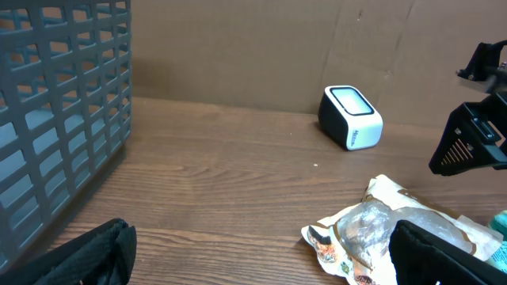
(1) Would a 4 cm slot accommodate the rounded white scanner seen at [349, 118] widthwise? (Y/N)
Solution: N
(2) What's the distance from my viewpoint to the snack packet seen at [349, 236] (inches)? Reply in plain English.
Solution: Measured from the camera, the snack packet seen at [349, 236] is 11.2 in away.
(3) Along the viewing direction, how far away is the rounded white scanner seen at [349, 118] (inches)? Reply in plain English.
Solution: The rounded white scanner seen at [349, 118] lies at roughly 18.6 in from the camera.
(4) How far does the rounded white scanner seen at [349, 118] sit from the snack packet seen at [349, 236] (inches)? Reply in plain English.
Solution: The Euclidean distance from the snack packet seen at [349, 236] to the rounded white scanner seen at [349, 118] measures 9.9 in.
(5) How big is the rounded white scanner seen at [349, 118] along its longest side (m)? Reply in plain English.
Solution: Physically, the rounded white scanner seen at [349, 118] is about 0.142 m in length.
